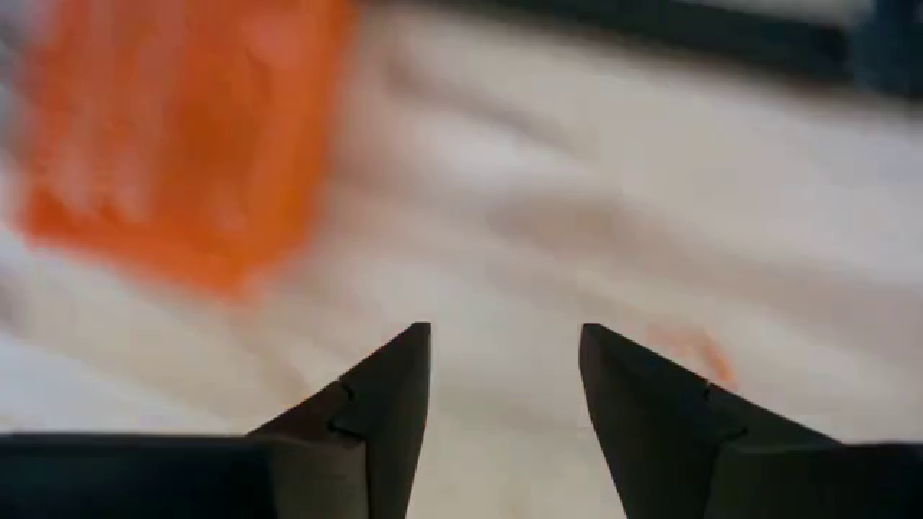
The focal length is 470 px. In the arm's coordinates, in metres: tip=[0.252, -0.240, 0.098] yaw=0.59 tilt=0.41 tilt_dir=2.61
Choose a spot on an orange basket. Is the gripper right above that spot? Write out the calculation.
Orange basket: pixel (175, 130)
Going straight down, the gripper lands at: (528, 304)
Error right in the image ≈ -0.178 m
Error up in the image ≈ 0.087 m
Image right, in the arm's axes = (cos(yaw), sin(yaw)) = (cos(0.59), sin(0.59)) = (0.831, 0.556)
Image up, in the arm's axes = (-sin(yaw), cos(yaw)) = (-0.556, 0.831)
Move = error right × image right + error up × image up = -0.178 × (0.831, 0.556) + 0.087 × (-0.556, 0.831) = (-0.196, -0.027) m
Target = tip + move = (0.252, -0.240) + (-0.196, -0.027) = (0.056, -0.267) m
Distance to move = √((-0.196)² + (-0.027)²) = 0.198 m
Lined up (within 0.02 m)? 0.198 ≥ 0.02, so no
